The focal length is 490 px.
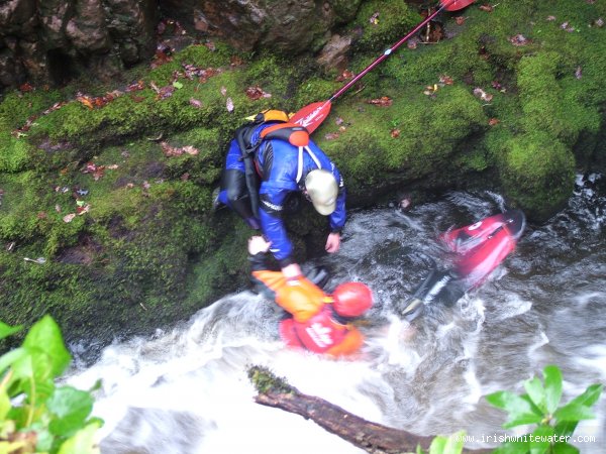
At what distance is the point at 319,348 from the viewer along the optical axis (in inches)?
174

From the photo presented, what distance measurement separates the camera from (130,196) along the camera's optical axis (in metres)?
4.76

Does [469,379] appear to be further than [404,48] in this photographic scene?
No

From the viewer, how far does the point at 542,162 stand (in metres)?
5.20

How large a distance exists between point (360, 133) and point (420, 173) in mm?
870

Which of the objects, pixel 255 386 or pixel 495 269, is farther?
pixel 495 269

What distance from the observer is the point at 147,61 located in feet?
17.5

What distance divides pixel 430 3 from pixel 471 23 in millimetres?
540

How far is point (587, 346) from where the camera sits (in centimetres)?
458

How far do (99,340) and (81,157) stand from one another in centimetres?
178

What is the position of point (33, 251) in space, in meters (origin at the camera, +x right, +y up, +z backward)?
(-2.44, -0.22, -4.47)

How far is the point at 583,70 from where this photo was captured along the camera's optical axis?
225 inches

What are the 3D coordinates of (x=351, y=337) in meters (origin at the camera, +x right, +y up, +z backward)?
(0.45, -1.01, -4.53)

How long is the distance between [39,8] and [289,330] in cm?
380

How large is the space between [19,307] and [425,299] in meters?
3.80

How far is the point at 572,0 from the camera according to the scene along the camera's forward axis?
238 inches

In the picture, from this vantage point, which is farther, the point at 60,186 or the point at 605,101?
the point at 605,101

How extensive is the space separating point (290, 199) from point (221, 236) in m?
0.86

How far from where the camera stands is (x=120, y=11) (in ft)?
16.2

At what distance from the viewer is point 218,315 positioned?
507cm

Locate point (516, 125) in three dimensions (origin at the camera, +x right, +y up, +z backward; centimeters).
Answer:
(237, 112, -548)
